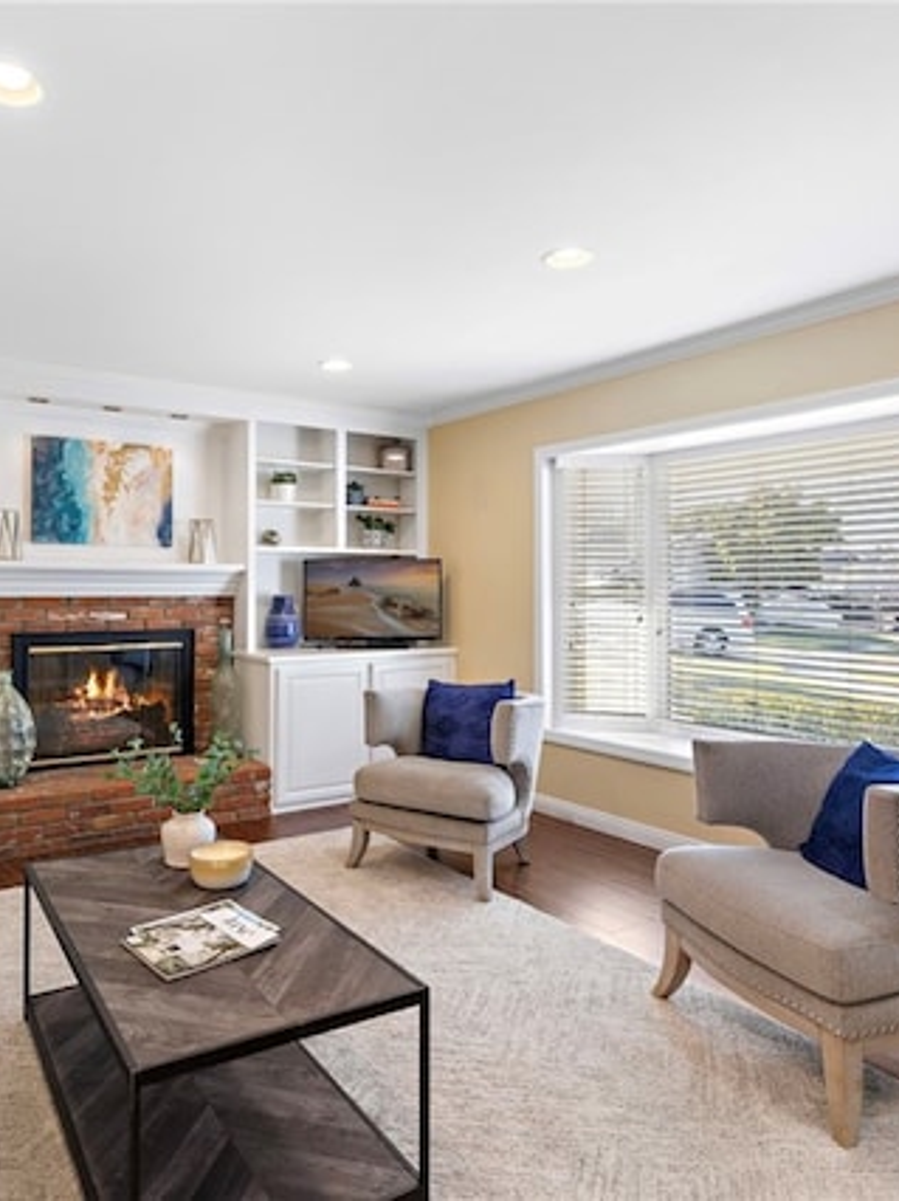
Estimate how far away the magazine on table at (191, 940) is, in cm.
191.5
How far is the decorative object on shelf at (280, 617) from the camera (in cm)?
511.3
